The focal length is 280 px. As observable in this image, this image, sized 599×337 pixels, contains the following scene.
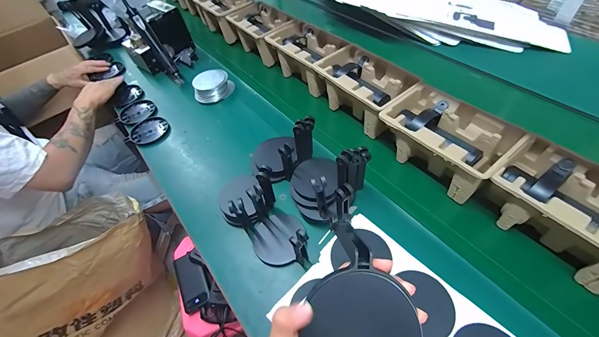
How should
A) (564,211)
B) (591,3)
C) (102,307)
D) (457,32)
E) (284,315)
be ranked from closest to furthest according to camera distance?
(284,315) → (564,211) → (102,307) → (457,32) → (591,3)

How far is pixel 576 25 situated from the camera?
52.46 inches

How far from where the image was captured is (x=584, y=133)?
48.17 inches

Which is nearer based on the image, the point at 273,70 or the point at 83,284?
the point at 83,284

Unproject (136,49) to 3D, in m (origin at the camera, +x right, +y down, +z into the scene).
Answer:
(-0.515, -0.374, 0.871)

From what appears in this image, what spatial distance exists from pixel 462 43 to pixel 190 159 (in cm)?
88.3

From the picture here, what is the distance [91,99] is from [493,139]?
971 mm

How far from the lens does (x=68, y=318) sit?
0.681 metres

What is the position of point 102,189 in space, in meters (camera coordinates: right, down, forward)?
(-0.599, 0.064, 0.838)

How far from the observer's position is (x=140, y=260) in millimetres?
772

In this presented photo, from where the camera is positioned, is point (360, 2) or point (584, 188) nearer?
point (584, 188)

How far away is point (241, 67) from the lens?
103.7 cm

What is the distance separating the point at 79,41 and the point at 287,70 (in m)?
0.846

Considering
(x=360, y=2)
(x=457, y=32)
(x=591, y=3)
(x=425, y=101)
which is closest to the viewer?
(x=425, y=101)

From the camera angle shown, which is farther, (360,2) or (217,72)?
(360,2)

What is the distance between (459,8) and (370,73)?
536 millimetres

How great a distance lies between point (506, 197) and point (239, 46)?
0.924 meters

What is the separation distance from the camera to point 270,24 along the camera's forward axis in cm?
89.2

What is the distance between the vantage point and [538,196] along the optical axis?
43.4 cm

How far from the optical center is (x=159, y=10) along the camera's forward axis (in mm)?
892

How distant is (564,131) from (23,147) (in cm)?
193.4

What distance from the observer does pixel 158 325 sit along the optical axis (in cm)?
95.6

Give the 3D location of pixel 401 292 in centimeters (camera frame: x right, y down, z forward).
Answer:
(8.4, 10.2, 22.8)
